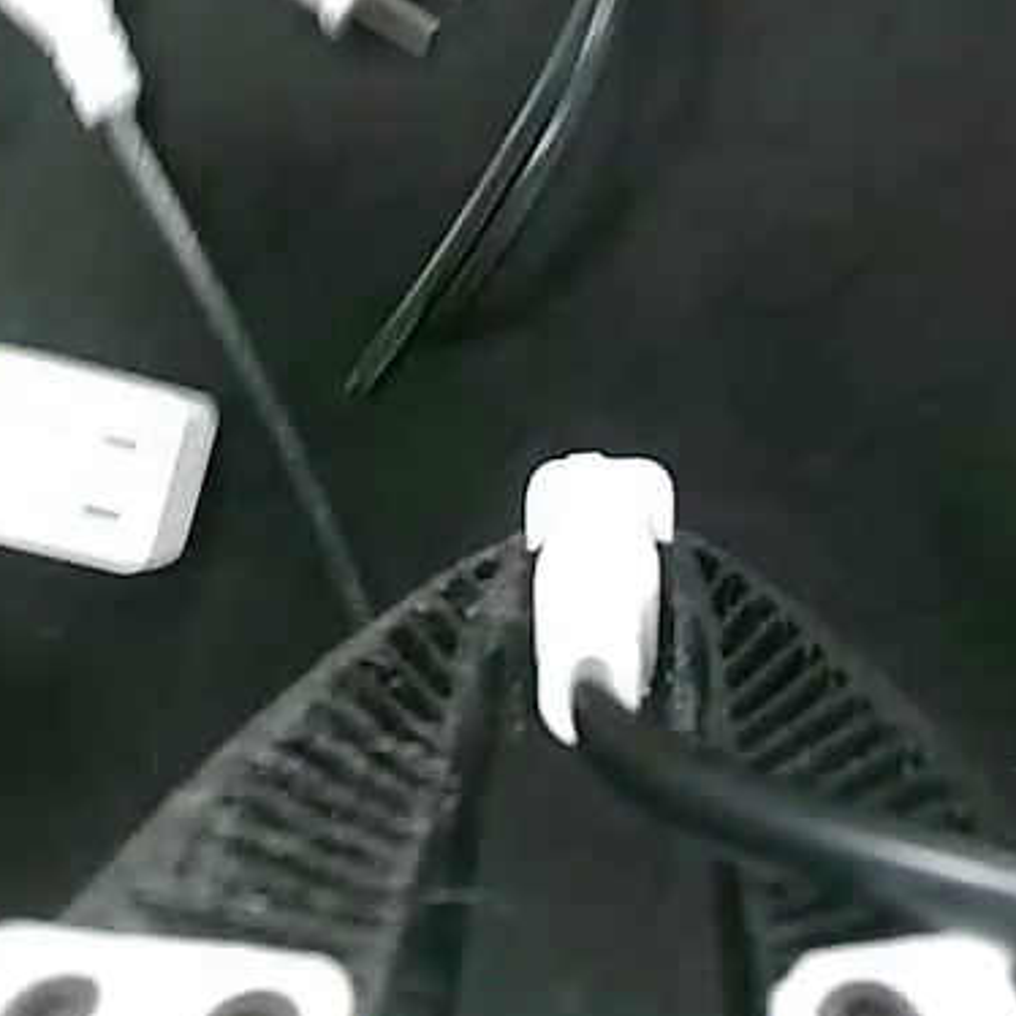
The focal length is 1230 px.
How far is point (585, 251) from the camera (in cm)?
21.8
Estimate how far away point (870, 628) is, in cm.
21.9
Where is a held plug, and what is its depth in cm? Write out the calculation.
Pixel: (590, 645)
Edges: (533, 599), (661, 599)
Size in the image = 661 − 533 = 128 px
Real size ≈ 1.3 cm
Depth = focal length × real size / size in the image = 1230 × 1.3 / 128 = 12.5 cm
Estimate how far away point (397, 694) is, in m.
0.104
